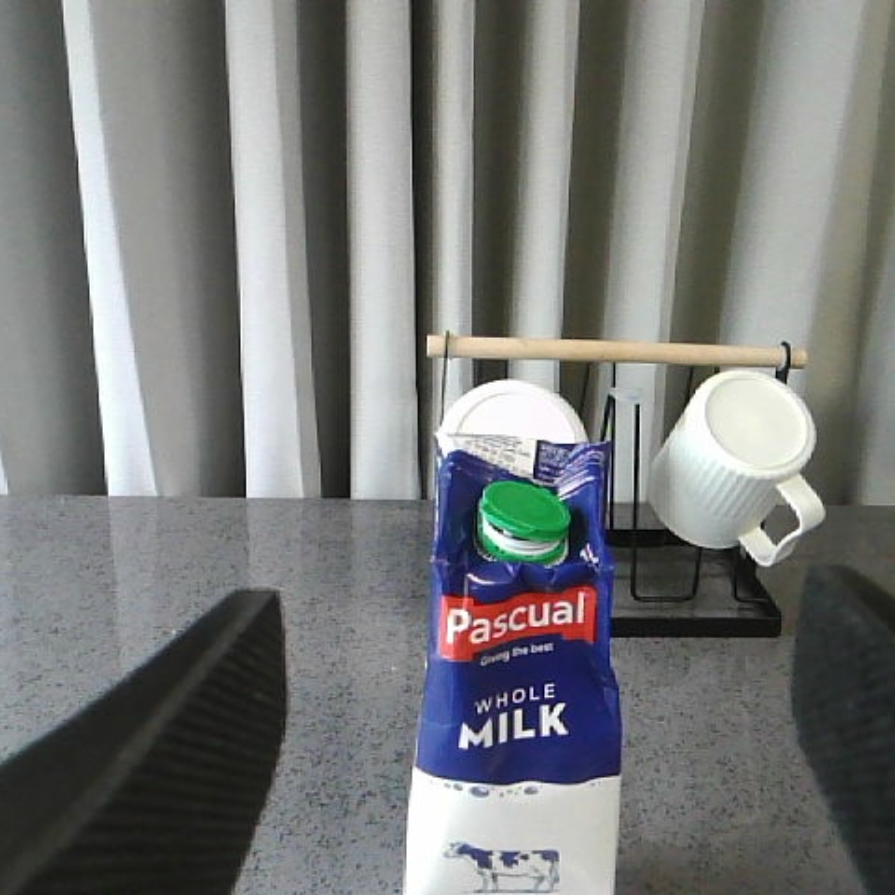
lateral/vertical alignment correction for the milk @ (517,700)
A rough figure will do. 0.01 m left, 0.12 m down
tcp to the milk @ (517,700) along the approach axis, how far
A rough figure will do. Around 0.15 m
